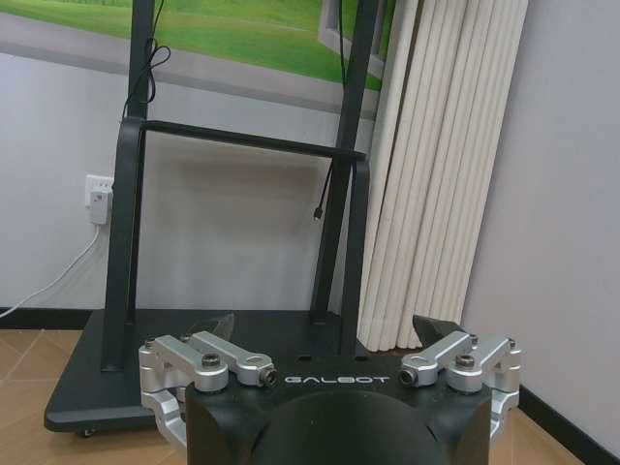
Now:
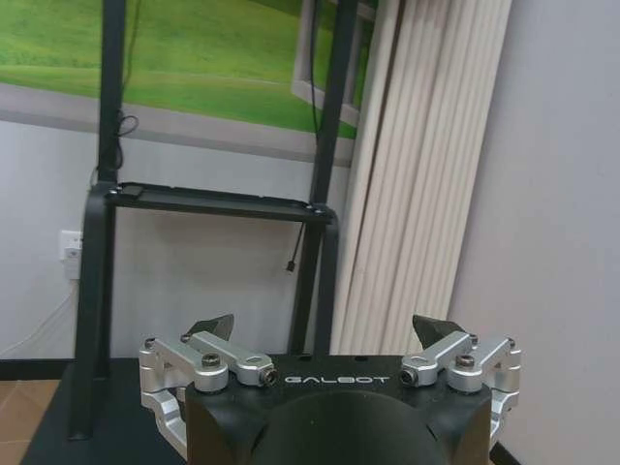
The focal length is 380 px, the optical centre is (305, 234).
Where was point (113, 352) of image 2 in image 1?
[138, 303]
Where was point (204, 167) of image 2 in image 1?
[231, 114]
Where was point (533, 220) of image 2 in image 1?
[564, 163]
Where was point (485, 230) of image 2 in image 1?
[512, 180]
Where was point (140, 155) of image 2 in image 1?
[169, 99]
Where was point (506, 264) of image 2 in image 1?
[534, 211]
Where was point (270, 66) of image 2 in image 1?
[298, 12]
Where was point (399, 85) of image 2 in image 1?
[428, 30]
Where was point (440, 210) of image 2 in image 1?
[466, 160]
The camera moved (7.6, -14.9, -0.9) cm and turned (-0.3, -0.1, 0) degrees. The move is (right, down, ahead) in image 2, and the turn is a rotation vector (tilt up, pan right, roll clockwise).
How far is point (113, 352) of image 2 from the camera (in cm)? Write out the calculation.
Same point in image 1: (138, 303)
Lens distortion: small
With the camera's turn undone = (138, 303) rotated by (0.3, 0.1, 0) degrees = (139, 301)
Parallax in y = 301 - 352 = -51 px
Pixels from centre = 301 - 234 = 67 px
Depth = (focal length * move down - pixels from centre * move ahead) / parallax = (380 * (-14.9) - 67 * (-0.9)) / (-51) = (-5662 - (-60.3)) / (-51) = -5601.7 / (-51) = 109.8 cm
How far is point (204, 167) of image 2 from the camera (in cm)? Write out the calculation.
Same point in image 1: (231, 114)
Lens distortion: small
With the camera's turn undone = (231, 114) rotated by (0.3, 0.1, 0) degrees = (232, 112)
Parallax in y = 112 - 167 = -55 px
Pixels from centre = 112 - 234 = -122 px
Depth = (focal length * move down - pixels from centre * move ahead) / parallax = (380 * (-14.9) - (-122) * (-0.9)) / (-55) = (-5662 - 109.8) / (-55) = -5771.8 / (-55) = 104.9 cm
